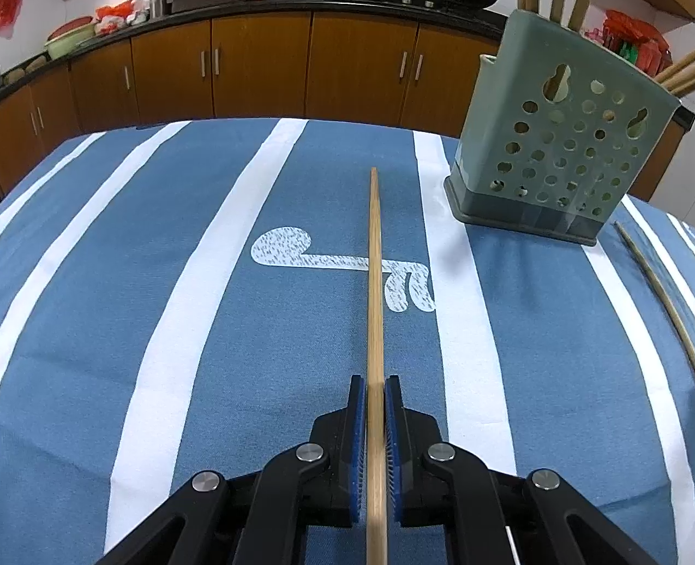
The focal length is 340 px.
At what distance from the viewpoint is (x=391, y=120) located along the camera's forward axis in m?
1.25

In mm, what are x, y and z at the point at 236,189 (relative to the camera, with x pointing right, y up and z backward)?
(-78, 65, -221)

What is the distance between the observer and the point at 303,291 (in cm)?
16.4

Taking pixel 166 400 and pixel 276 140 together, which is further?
pixel 276 140

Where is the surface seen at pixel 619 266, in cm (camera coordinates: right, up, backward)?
(21.9, 1.7, -20.8)

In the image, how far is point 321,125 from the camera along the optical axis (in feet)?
1.00

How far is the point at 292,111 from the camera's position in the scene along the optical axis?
48.16 inches

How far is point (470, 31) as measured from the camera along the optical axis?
3.072ft

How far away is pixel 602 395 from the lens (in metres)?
0.13

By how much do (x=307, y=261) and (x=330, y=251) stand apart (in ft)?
0.05

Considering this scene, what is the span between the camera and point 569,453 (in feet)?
0.36

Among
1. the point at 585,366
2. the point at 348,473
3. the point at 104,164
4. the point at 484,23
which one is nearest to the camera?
the point at 348,473

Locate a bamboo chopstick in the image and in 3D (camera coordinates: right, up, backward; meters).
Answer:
[376,275], at (0.014, 0.004, -0.165)

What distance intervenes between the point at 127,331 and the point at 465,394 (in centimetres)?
16.0

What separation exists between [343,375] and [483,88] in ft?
0.60

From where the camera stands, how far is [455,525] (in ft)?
0.16

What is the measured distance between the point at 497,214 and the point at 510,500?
192 mm

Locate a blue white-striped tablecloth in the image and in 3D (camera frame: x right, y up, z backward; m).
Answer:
[102,303], at (-0.134, -0.009, -0.148)

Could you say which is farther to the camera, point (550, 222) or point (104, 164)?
point (104, 164)

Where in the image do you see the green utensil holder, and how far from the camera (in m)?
(562, 145), 0.164 m
